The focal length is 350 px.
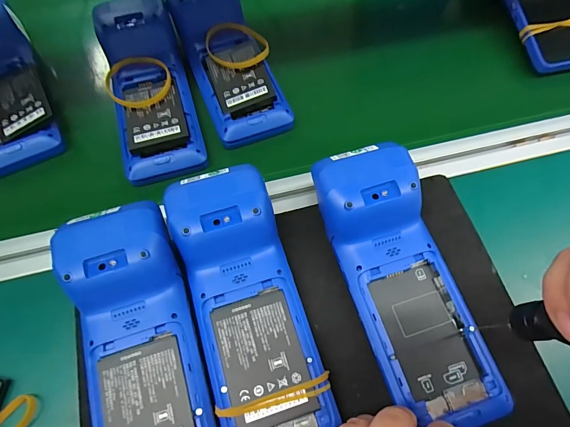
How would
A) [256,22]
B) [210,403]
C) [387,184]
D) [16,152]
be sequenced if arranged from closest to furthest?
1. [210,403]
2. [387,184]
3. [16,152]
4. [256,22]

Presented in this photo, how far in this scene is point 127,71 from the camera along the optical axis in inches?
15.89

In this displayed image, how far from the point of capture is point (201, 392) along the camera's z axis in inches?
9.44

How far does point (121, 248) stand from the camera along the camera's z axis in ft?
0.835

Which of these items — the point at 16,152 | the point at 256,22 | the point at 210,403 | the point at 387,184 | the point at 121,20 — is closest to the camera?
the point at 210,403

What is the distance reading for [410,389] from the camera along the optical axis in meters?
0.237

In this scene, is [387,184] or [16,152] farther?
[16,152]

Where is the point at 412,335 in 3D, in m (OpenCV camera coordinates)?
(0.098, 0.094, 0.258)

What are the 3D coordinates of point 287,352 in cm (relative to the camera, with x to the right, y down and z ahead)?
(0.2, 10.2, 24.7)

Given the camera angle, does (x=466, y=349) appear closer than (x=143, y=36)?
Yes

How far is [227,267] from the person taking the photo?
274mm

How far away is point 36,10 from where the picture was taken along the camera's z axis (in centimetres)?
54.5

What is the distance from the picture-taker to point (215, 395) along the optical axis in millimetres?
239

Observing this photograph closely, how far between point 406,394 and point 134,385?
19.2 centimetres

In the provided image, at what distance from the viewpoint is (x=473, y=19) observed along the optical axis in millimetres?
510

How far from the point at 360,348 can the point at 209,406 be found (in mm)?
121

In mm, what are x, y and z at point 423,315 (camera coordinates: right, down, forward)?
(108, 81, 266)

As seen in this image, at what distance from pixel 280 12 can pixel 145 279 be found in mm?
537

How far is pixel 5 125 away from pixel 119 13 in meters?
0.166

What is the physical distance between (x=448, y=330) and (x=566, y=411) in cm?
10.1

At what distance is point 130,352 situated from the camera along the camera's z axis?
0.249 m

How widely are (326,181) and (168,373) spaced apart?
18.5 centimetres
